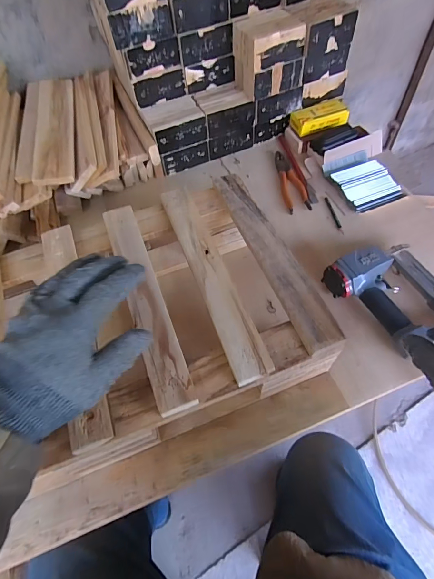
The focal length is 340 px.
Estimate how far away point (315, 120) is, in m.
0.801
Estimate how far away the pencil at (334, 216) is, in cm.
71.5
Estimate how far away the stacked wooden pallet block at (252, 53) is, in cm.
73.4
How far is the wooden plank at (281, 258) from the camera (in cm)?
52.2
